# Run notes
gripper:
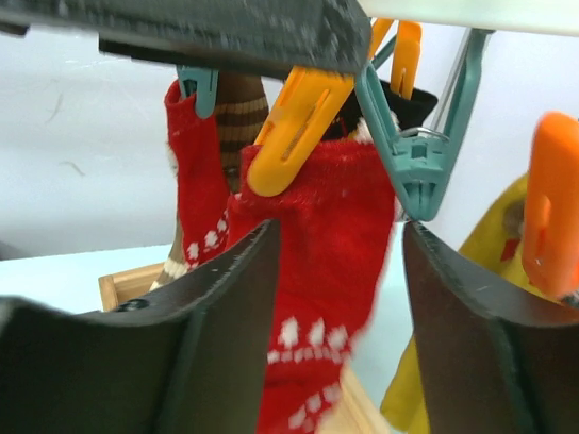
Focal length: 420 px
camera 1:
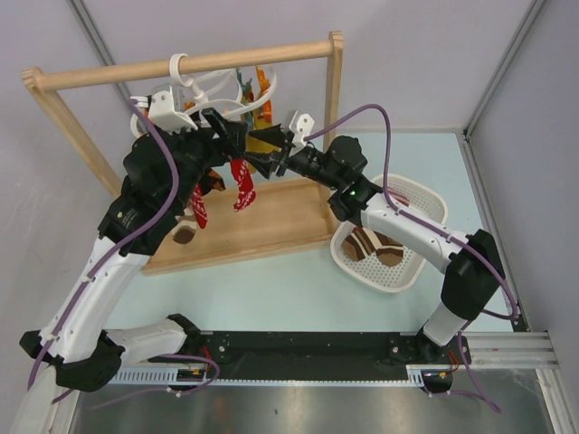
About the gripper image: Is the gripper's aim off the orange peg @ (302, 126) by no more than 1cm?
No.
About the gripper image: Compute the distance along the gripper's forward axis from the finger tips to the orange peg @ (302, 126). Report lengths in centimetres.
About 3.7cm.
